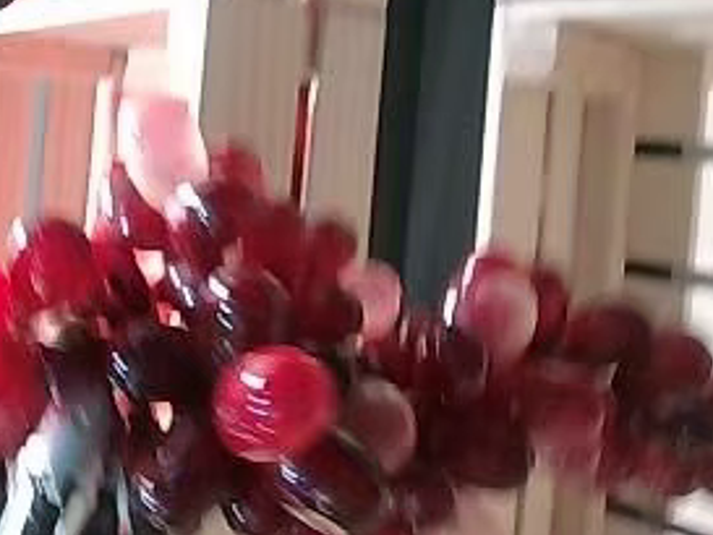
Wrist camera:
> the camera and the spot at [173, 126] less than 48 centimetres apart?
Yes.
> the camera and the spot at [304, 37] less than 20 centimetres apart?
No.
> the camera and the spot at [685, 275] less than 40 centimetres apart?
No.
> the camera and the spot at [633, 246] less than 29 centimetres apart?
No.
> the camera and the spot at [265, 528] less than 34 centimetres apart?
Yes.
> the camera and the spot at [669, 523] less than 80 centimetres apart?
Yes.
